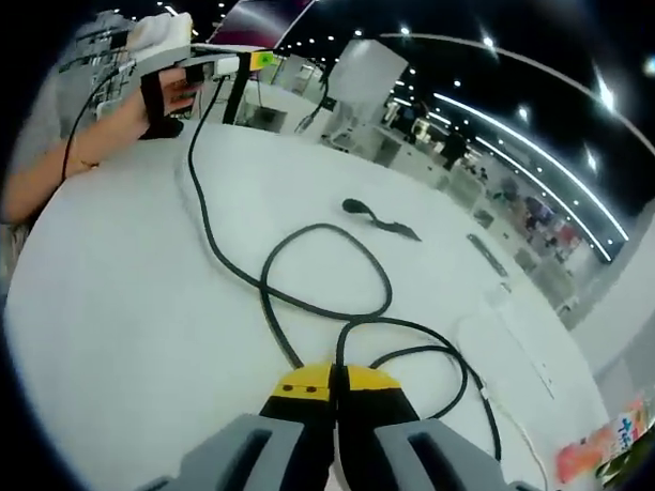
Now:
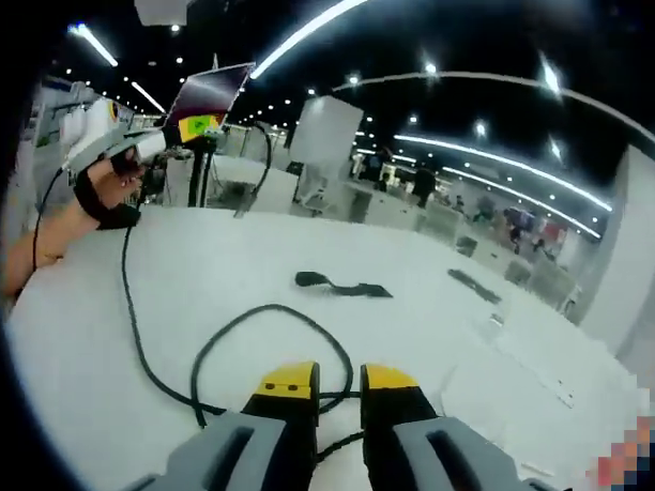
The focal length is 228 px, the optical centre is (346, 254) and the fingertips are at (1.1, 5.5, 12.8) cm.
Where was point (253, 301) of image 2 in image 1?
[308, 218]
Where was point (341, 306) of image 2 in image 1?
[379, 238]
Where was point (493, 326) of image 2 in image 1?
[500, 293]
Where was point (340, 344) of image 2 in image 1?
[382, 268]
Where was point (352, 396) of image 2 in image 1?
[386, 321]
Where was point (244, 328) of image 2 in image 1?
[303, 241]
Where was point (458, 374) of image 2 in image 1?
[465, 325]
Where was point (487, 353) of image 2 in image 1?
[490, 317]
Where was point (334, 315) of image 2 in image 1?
[374, 244]
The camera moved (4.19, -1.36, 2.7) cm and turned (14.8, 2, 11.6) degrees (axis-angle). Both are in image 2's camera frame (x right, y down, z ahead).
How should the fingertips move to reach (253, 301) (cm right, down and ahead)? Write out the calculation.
Same point in image 1: (308, 218)
Lens distortion: too large to triangulate
Depth ≈ 21.0 cm
Right of the camera ≈ -9.3 cm
Down from the camera ≈ 4.6 cm
Offset = (right, down, depth) − fingertips = (-9.3, 4.6, 21.0) − (1.1, 5.5, 12.8) = (-10.4, -0.9, 8.2) cm
Is that point where the fingertips would close? no
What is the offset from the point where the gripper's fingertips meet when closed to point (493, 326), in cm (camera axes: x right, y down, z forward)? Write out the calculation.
Same point in image 1: (500, 293)
Lens distortion: too large to triangulate
Depth ≈ 25.5 cm
Right of the camera ≈ 20.4 cm
Down from the camera ≈ 10.0 cm
Offset = (right, down, depth) − fingertips = (20.4, 10.0, 25.5) − (1.1, 5.5, 12.8) = (19.3, 4.5, 12.7) cm
Is that point where the fingertips would close? no
